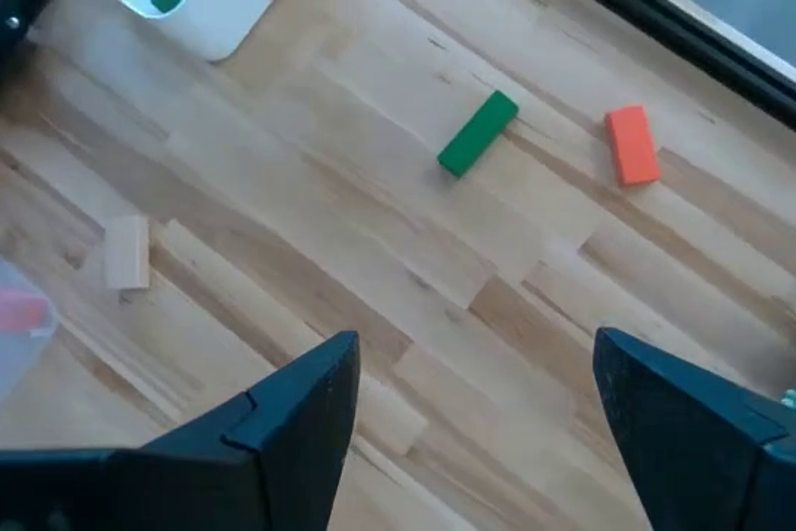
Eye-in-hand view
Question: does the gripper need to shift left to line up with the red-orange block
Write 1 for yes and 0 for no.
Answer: 0

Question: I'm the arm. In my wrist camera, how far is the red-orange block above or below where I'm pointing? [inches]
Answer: About 0.6 in up.

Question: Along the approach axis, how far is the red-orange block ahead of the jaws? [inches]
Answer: Looks like 11.5 in.

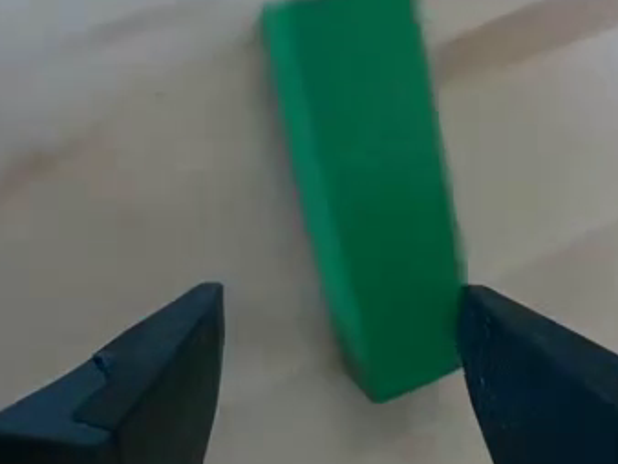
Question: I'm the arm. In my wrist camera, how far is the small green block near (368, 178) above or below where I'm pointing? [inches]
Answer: About 1.0 in up.

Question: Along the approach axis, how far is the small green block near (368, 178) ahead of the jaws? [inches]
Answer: Looks like 0.2 in.

